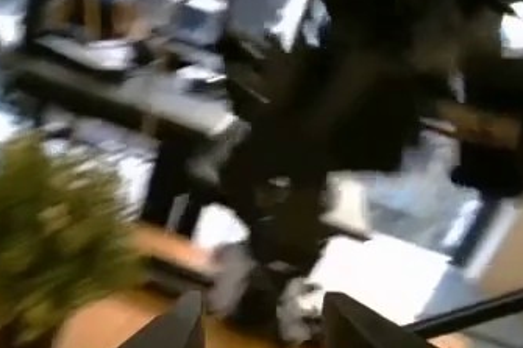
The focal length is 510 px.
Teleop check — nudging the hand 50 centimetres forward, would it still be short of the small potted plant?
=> No
